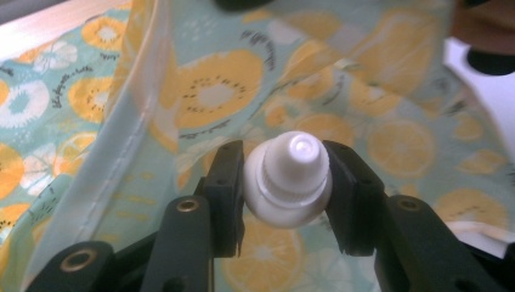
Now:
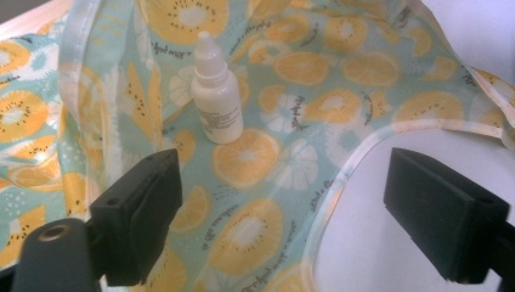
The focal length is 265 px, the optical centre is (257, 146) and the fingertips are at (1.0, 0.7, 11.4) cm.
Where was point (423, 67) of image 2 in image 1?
[462, 151]
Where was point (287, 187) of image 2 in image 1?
out of view
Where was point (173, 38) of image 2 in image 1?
[188, 123]
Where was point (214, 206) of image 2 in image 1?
out of view
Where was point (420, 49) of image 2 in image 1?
[464, 133]
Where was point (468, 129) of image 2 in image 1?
[509, 241]
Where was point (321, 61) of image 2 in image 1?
[346, 129]
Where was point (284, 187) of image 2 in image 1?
out of view
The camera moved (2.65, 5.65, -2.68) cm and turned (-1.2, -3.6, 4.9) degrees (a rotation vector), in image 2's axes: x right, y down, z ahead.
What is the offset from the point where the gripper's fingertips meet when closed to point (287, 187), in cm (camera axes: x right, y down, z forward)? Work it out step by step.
Same point in image 1: out of view, so can't triangulate
Depth ≈ 16.5 cm
Right of the camera = (x - centre x) * depth / focal length = (287 - 257) * 16.5 / 265 = 1.9 cm
Down from the camera = (y - centre y) * depth / focal length = (187 - 146) * 16.5 / 265 = 2.6 cm
From the fingertips = (right, down, depth) - fingertips = (1.9, 2.6, 16.5) - (1.0, 0.7, 11.4) = (0.9, 1.9, 5.1) cm
Would closing now pinch that exact spot? no
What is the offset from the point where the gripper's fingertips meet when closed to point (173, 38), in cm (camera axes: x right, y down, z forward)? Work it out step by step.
Same point in image 1: (188, 123)
Lens distortion: small
With the camera's turn undone = (188, 123) rotated by (1.2, 3.6, -4.9) degrees = (203, 123)
Parallax in y = 123 - 38 = 85 px
Pixels from centre = 123 - 146 = -23 px
Depth = (focal length * move down - pixels from centre * move ahead) / parallax = (265 * 5.65 - (-23) * (-2.68)) / 85 = (1497.25 - 61.64) / 85 = 1435.61 / 85 = 16.9 cm
Right of the camera = (x - centre x) * depth / focal length = (173 - 257) * 16.9 / 265 = -5.4 cm
Down from the camera = (y - centre y) * depth / focal length = (38 - 146) * 16.9 / 265 = -6.9 cm
From the fingertips = (right, down, depth) - fingertips = (-5.4, -6.9, 16.9) - (1.0, 0.7, 11.4) = (-6.4, -7.6, 5.5) cm
Would closing now pinch that exact spot? no
